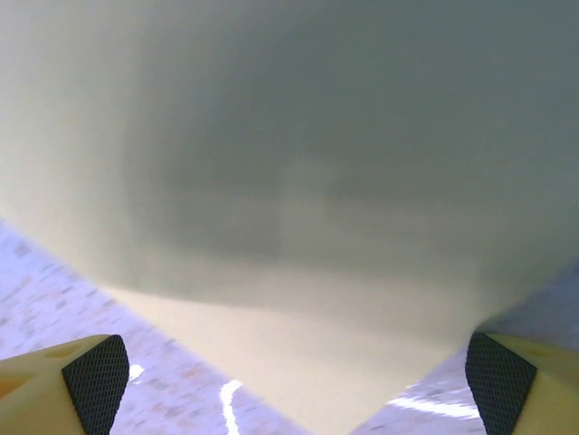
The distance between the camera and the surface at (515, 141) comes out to 0.073 meters.
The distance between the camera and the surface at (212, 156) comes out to 0.090 meters.
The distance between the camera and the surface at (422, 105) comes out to 0.075 meters.
